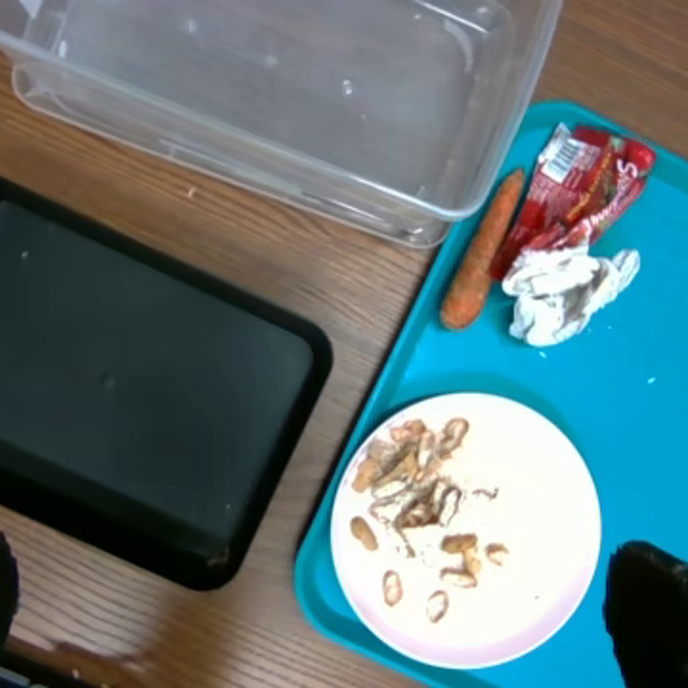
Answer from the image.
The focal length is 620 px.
which way do i move the gripper sideways to get away from the red wrapper?
left
With respect to the red wrapper, does the plate at (505, 614) appear down or up in the frame?
down
Is the gripper's fingertip position short of the plate at (505, 614) after moving 20cm forward? Reply YES or NO.
YES
Are the parallel jaws to the right of the plate at (505, 614)? Reply YES or NO.
NO
